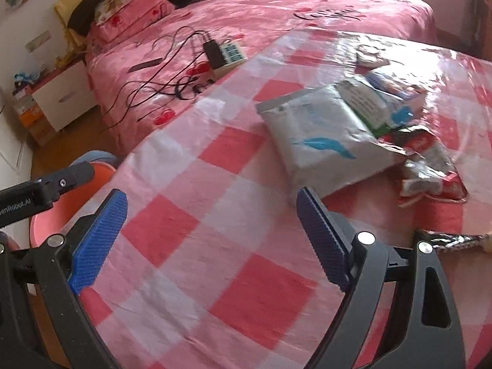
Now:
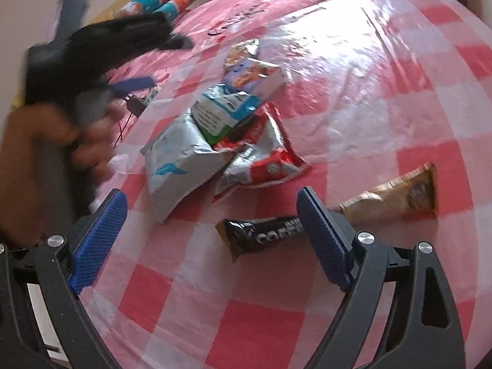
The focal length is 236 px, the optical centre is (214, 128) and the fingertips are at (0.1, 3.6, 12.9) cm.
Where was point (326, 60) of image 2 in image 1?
[453, 105]
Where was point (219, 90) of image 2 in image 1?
[369, 83]
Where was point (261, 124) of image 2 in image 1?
[427, 140]
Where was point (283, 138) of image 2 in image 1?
[451, 163]
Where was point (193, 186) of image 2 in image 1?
[358, 176]
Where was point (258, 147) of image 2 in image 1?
[428, 161]
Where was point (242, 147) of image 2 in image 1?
[414, 155]
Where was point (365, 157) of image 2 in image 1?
[485, 204]
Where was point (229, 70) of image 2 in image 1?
[363, 65]
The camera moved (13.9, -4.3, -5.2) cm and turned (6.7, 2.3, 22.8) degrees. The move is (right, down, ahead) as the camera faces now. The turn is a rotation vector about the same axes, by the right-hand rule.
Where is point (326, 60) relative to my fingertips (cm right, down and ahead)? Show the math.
In image 1: (453, 105)
Lens distortion: too large to triangulate
Depth ≈ 25.6 cm
Right of the camera ≈ 13.6 cm
Down from the camera ≈ -8.3 cm
Offset = (right, down, depth) - fingertips = (13.6, -8.3, 25.6) - (0.1, 3.6, 12.9) = (13.5, -11.9, 12.7) cm
If I closed now, would that point be between the fingertips? no
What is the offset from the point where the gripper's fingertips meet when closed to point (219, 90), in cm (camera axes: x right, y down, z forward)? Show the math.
In image 1: (369, 83)
Lens distortion: too large to triangulate
Depth ≈ 29.6 cm
Right of the camera = (x - centre x) · depth / focal length = (219 - 214) · 29.6 / 236 = 0.6 cm
Down from the camera = (y - centre y) · depth / focal length = (90 - 128) · 29.6 / 236 = -4.8 cm
Offset = (right, down, depth) - fingertips = (0.6, -4.8, 29.6) - (0.1, 3.6, 12.9) = (0.5, -8.4, 16.7) cm
If I closed now, would that point be between the fingertips? no
